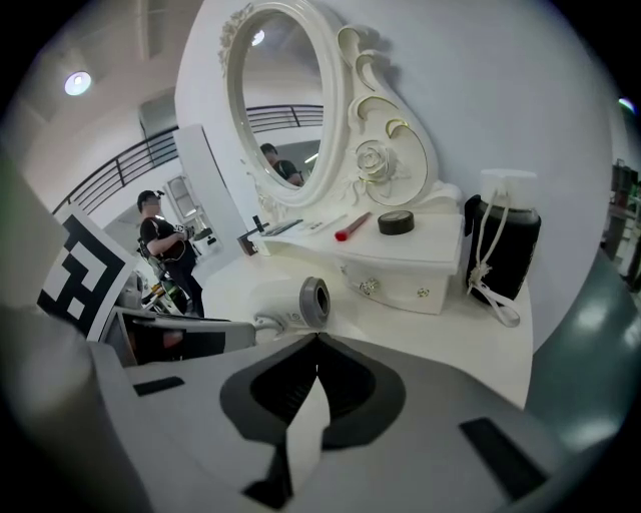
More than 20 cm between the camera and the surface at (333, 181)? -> yes
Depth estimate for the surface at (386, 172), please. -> 20.2 cm
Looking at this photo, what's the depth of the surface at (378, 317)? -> 19.4 cm
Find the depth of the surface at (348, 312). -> 22.1 cm
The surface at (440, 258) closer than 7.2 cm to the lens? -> no
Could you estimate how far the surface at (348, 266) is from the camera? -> 22.3 cm
